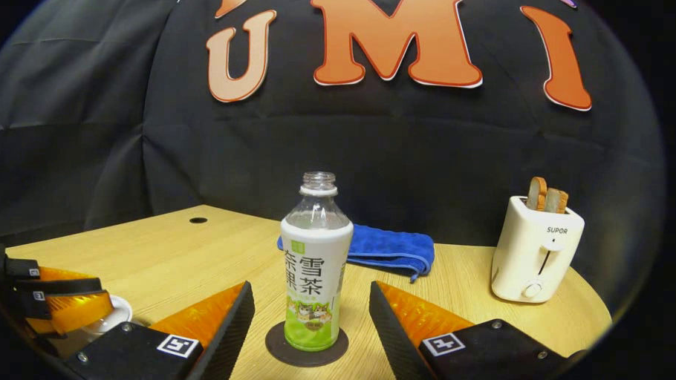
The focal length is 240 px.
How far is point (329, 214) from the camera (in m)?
0.158
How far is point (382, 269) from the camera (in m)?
0.354
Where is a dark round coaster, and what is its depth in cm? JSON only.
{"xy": [295, 357], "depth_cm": 16.9}
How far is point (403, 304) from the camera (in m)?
0.107
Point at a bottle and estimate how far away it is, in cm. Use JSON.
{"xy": [315, 225], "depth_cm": 15.1}
